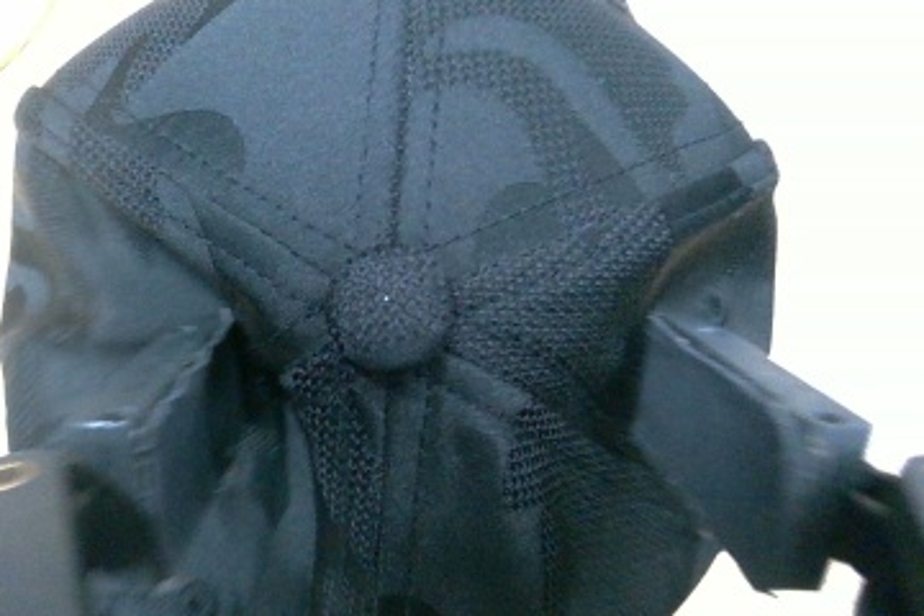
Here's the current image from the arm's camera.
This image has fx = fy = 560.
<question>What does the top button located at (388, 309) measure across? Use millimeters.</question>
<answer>~16 millimeters</answer>
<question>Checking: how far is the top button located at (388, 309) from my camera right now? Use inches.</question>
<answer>~3.0 inches</answer>
